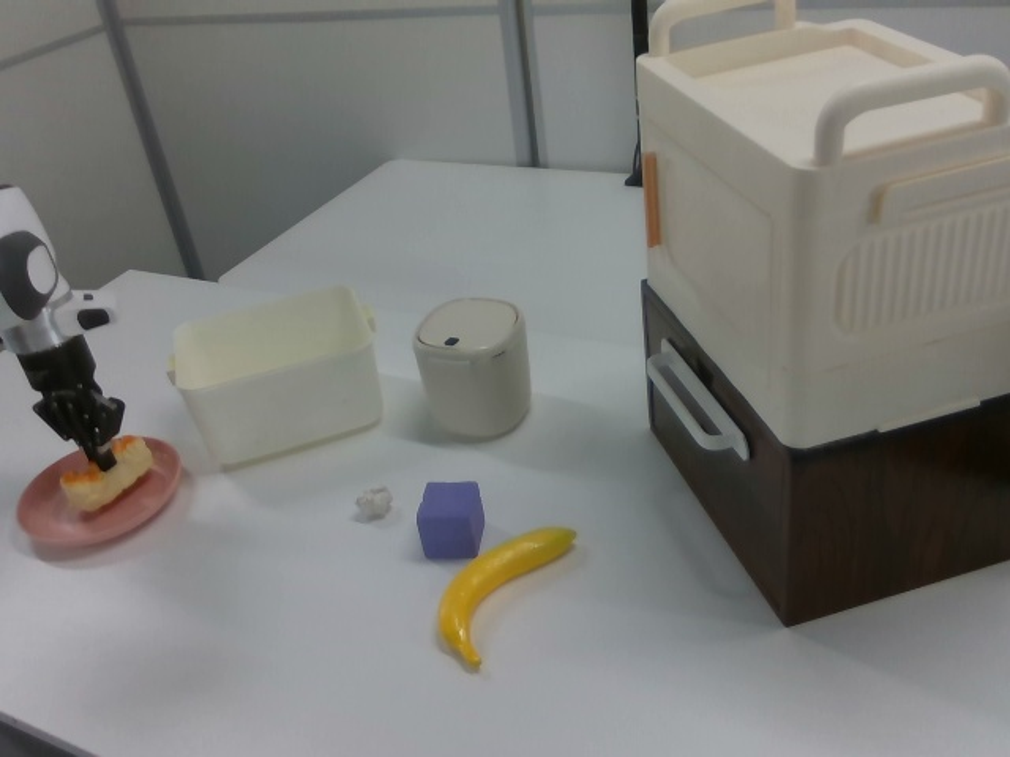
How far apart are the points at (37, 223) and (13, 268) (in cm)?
11.6
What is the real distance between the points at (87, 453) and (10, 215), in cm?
31.4
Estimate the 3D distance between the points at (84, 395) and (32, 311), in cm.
16.2
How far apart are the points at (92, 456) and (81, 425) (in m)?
0.06
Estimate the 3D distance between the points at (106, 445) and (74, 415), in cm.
5.7
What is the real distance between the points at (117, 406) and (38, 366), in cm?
9.6
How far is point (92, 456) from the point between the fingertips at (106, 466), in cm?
2.2
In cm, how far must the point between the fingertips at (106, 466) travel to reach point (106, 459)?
2.3
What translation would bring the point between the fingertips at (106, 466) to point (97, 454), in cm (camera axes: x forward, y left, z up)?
-2.4, 0.2, 1.6
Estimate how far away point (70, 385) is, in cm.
110.4
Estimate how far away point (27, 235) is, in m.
1.00
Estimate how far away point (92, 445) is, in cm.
116.1
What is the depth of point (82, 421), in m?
1.14
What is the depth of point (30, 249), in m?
0.98
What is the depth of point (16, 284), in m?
0.95
